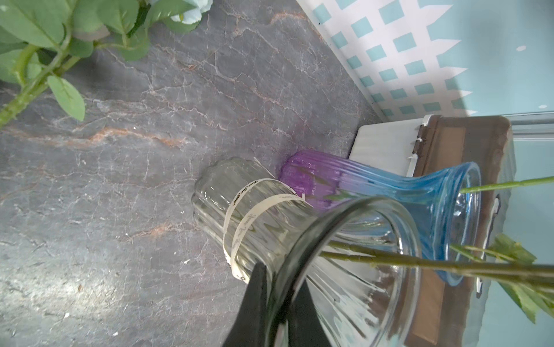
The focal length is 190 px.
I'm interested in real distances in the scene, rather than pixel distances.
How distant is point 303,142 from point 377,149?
0.150 m

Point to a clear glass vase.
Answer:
(240, 210)

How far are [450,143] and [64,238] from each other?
19.65 inches

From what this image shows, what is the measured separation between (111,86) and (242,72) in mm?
153

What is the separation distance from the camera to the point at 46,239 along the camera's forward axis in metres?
0.182

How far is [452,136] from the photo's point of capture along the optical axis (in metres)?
0.299

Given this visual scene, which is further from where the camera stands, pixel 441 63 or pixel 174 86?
pixel 441 63

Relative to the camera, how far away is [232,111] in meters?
0.273

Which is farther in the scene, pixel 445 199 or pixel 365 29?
pixel 365 29

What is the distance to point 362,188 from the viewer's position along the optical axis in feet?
0.755

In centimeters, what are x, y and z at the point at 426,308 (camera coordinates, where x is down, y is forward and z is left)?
(17.4, 25.8, -20.6)

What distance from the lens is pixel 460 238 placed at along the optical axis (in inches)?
7.63

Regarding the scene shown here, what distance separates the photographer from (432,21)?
30.2cm

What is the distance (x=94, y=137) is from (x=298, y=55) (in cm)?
29.7

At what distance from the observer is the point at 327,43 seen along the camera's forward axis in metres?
0.369

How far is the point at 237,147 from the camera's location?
0.282 m

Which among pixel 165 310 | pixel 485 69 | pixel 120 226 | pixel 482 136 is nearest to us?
pixel 120 226

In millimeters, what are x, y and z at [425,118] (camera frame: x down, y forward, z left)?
(-78, 329, -260)
